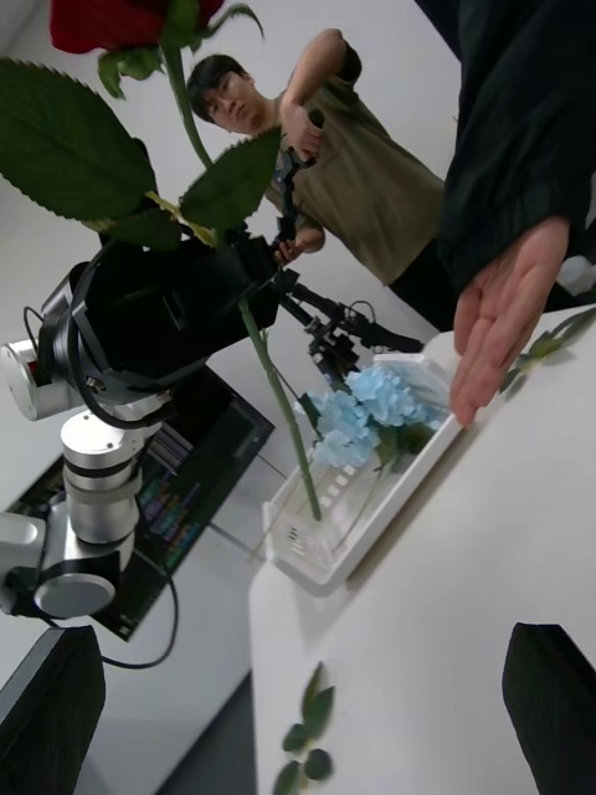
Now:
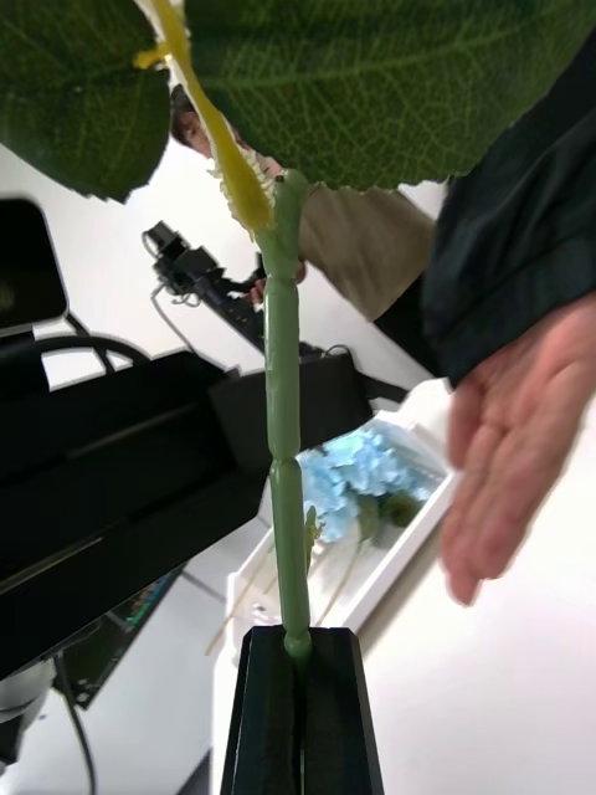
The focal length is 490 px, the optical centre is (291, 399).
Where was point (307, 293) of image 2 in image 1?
[326, 257]
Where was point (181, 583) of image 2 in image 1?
[209, 533]
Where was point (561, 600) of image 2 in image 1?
[546, 488]
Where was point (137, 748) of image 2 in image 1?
[170, 683]
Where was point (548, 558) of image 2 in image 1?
[538, 460]
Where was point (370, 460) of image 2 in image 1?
[390, 395]
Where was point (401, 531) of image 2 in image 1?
[417, 457]
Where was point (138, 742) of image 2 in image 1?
[171, 678]
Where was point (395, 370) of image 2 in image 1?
[411, 329]
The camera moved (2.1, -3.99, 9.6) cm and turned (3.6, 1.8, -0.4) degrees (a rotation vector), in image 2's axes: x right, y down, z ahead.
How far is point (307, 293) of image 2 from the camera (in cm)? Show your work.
Match in image 1: (326, 257)
Lens distortion: small
Without the rotation = (326, 257) rotated by (-3.6, -1.8, 0.4) degrees = (311, 290)
Shift in x = 311 − 307 = 4 px, too small to triangulate
Estimated depth ≈ 236.7 cm
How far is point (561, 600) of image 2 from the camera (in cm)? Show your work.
Match in image 1: (546, 488)
Lens distortion: small
Without the rotation = (546, 488) rotated by (-3.6, -1.8, 0.4) degrees = (529, 520)
Shift in y = 520 − 600 = -80 px
Pixels from centre = 520 − 399 = 121 px
Depth = (focal length × move down − pixels from centre × move ahead) / shift = (490 × (-3.99) − 121 × 9.6) / (-80) = (-1955.1 − 1161.6) / (-80) = -3116.7 / (-80) = 39.0 cm
